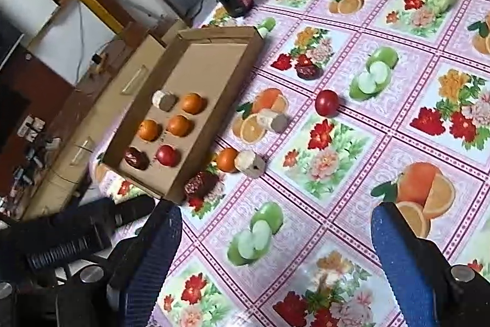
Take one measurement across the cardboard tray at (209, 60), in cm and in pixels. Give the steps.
Actual size ≈ 31.2 cm
Edges: (140, 187), (226, 27)
Size in pixels = √((226 − 140)² + (187 − 27)²) = 182 px
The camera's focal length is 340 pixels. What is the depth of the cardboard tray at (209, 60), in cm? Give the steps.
Distance from the camera = focal length × actual size / size in pixels = 340 × 31.2 / 182 = 58.3 cm
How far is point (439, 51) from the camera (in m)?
0.38
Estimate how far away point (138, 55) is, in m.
1.98
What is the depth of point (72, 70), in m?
2.12
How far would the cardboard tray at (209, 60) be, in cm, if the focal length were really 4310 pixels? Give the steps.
Distance from the camera = focal length × actual size / size in pixels = 4310 × 31.2 / 182 = 738.9 cm
